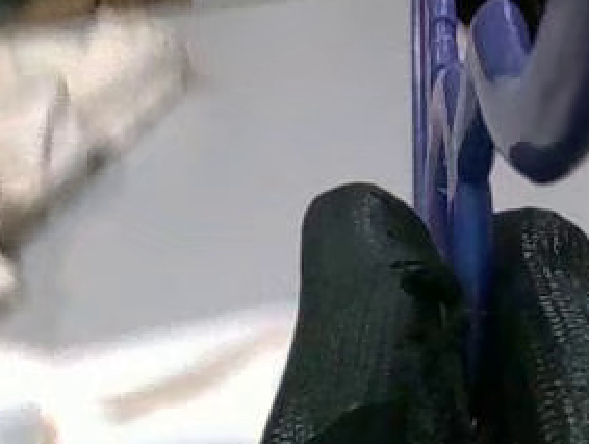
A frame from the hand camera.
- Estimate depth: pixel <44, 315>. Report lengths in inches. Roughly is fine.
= 16
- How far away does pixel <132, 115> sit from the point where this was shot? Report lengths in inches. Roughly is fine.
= 24
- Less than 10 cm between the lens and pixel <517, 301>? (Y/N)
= Y
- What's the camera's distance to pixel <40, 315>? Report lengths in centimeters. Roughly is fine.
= 41
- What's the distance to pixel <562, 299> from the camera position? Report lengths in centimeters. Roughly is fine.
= 7
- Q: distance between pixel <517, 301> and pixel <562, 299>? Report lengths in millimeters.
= 4
